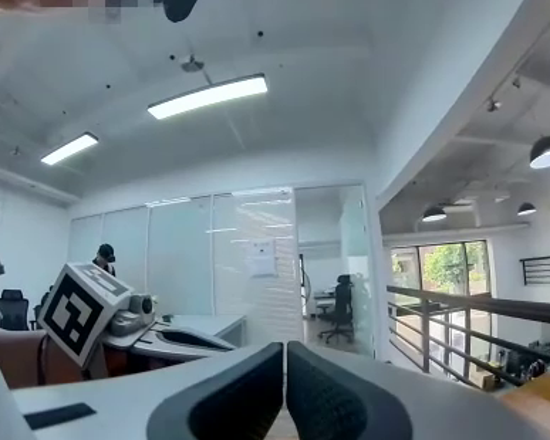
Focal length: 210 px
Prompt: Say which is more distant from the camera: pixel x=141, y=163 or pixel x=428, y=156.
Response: pixel x=141, y=163

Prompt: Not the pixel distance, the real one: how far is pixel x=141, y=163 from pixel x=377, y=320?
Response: approximately 13.2 ft

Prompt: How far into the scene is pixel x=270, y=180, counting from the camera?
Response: approximately 8.9 ft

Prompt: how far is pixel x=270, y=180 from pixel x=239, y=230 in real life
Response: approximately 2.4 ft

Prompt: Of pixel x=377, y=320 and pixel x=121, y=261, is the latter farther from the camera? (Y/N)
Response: Y

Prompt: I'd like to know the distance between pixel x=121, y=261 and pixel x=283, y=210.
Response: approximately 8.3 ft

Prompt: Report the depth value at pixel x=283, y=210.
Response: approximately 8.6 ft

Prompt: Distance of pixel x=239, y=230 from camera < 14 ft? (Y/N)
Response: Y

